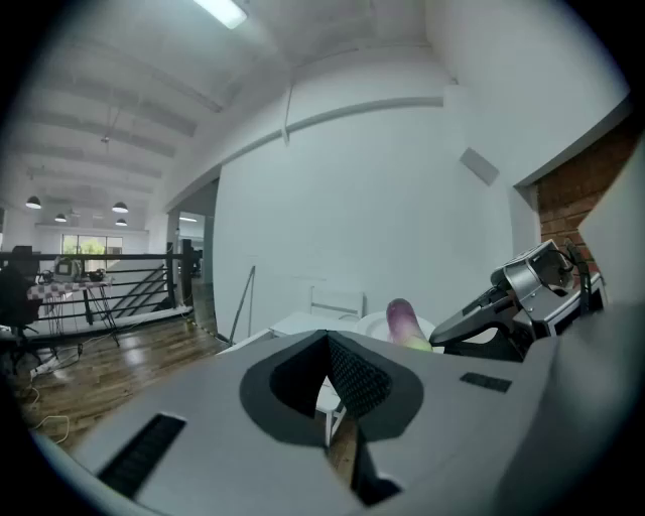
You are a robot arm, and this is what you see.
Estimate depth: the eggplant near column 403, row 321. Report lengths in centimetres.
roughly 18.3cm
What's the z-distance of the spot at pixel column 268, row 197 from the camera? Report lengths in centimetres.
roughly 116.4cm
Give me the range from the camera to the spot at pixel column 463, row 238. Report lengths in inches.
roughly 25.1in
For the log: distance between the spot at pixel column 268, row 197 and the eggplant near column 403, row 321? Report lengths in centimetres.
roughly 126.9cm
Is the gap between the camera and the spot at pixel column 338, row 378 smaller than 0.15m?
yep
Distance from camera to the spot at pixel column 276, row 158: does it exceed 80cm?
yep
